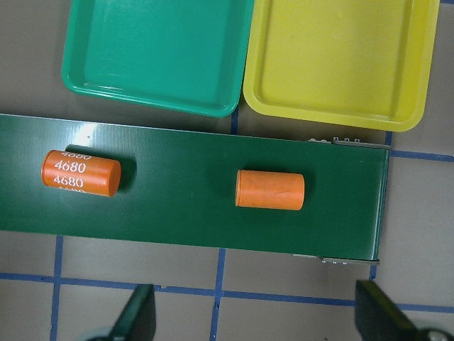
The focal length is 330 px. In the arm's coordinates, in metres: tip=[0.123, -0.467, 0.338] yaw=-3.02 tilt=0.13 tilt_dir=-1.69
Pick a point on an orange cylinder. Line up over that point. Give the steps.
Orange cylinder: pixel (68, 170)
Going straight down, the gripper lands at: (232, 217)
Gap right in the picture: about -0.198 m
Gap up in the picture: about 0.068 m
Picture right, in the arm's axes = (cos(yaw), sin(yaw)) = (cos(-3.02), sin(-3.02)) = (-0.993, -0.121)
Picture up, in the arm's axes = (-sin(yaw), cos(yaw)) = (0.121, -0.993)
Move = gap right * picture right + gap up * picture up = -0.198 * (-0.993, -0.121) + 0.068 * (0.121, -0.993) = (0.205, -0.044) m
Goal = tip + move = (0.123, -0.467) + (0.205, -0.044) = (0.328, -0.511) m
Length of the move = sqrt(0.205^2 + (-0.044)^2) = 0.210 m
Lined up already (within 0.02 m)? 0.210 >= 0.02, so no
